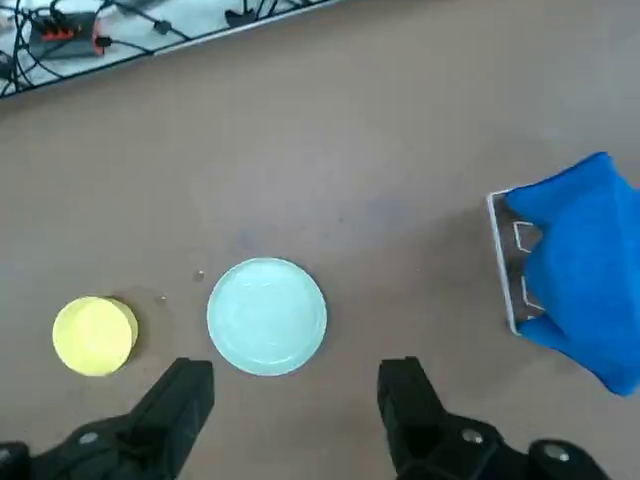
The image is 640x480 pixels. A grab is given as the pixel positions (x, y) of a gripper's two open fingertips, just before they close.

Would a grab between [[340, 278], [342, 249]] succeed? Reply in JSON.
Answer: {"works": false, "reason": "misses"}

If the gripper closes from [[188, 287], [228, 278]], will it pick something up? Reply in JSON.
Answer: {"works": false, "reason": "finger_hits_object"}

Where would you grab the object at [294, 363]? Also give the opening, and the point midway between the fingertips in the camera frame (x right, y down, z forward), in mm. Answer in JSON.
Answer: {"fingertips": [[300, 333], [324, 346]], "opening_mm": 43, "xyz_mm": [-17, 152, 611]}

